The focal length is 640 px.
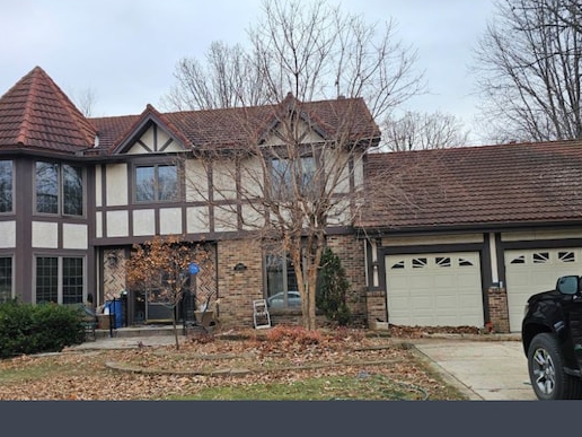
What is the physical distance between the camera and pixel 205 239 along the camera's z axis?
17877mm

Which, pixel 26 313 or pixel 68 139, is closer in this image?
pixel 26 313

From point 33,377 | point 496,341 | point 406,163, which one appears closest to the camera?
point 33,377

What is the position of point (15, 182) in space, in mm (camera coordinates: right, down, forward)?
(-7531, -984, 17154)

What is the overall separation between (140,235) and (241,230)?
303 centimetres

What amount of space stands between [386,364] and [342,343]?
2.31 meters

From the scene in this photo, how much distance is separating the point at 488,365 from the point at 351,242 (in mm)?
7304

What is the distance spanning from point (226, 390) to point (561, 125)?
2554cm

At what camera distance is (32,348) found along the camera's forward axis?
1459 centimetres

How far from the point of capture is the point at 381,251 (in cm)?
1701

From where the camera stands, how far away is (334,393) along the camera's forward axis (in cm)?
874

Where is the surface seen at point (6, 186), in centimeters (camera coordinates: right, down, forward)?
(-785, -87, 1730)

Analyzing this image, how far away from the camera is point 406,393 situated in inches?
337

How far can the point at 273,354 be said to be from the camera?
40.7ft

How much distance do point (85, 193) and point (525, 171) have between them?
12.8 m

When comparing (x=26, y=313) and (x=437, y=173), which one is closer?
(x=26, y=313)

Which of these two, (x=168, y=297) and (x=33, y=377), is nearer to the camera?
(x=33, y=377)

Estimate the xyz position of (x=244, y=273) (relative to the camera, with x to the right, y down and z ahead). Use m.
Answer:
(-1.30, 1.54, 17.77)

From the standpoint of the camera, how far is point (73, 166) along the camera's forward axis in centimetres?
1822

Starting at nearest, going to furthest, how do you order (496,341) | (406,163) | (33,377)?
1. (33,377)
2. (496,341)
3. (406,163)

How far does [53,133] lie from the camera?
18.1 metres

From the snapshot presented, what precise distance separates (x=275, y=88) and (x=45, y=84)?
9.43m

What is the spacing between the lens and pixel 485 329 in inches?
651
